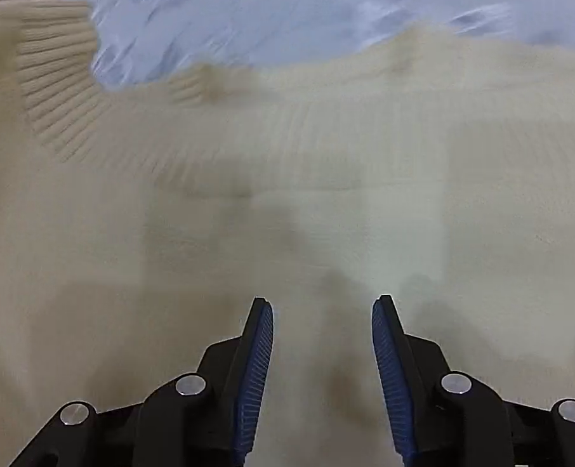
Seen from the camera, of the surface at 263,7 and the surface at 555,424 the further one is the surface at 263,7.
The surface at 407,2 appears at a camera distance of 0.25 meters.
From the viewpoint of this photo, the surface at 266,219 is 0.20 meters away.
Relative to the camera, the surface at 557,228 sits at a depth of 0.15 meters.
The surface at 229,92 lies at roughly 0.24 meters from the camera.
